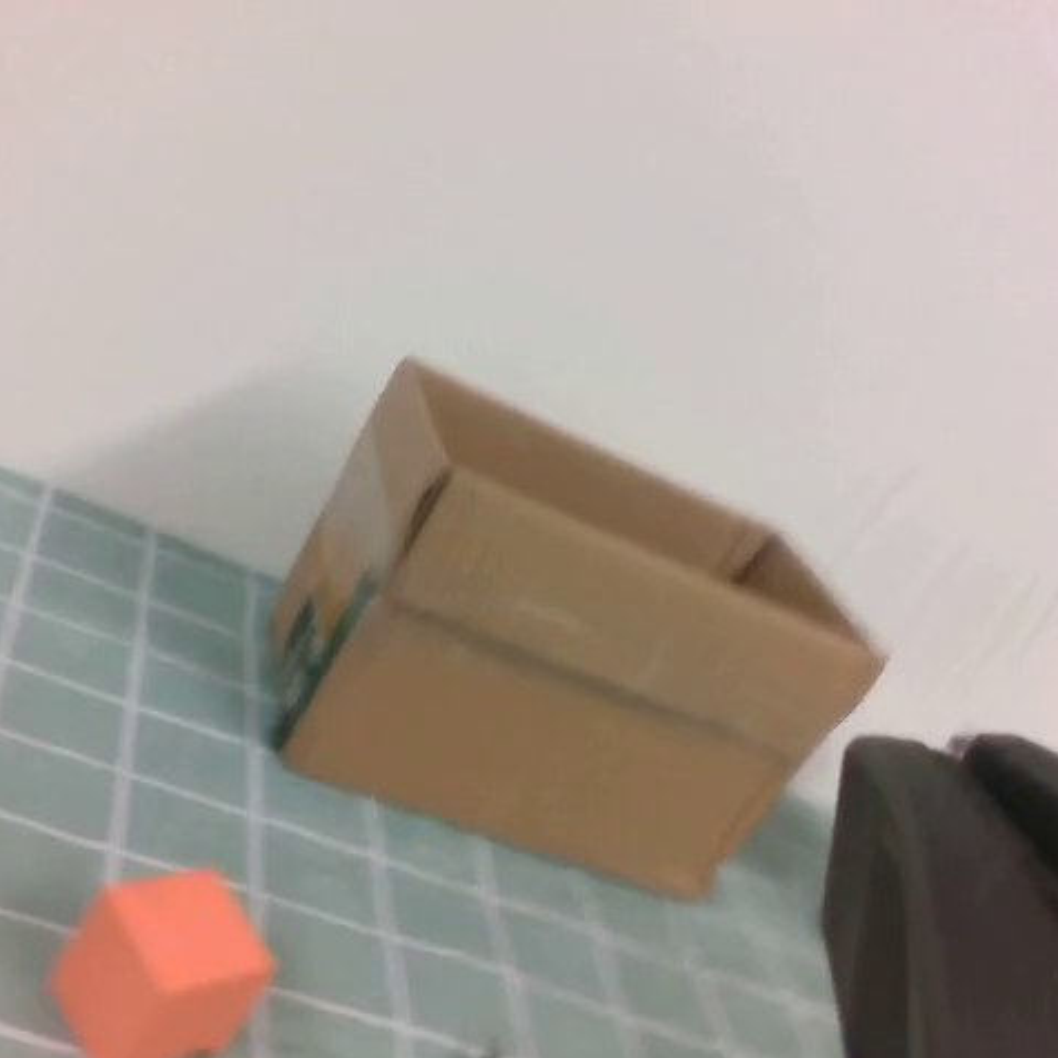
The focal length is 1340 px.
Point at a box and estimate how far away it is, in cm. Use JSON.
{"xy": [554, 667], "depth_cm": 49.3}
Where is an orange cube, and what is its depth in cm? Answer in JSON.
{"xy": [163, 970], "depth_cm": 33.1}
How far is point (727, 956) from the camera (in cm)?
55.1
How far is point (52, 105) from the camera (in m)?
0.534
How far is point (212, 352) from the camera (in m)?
0.585
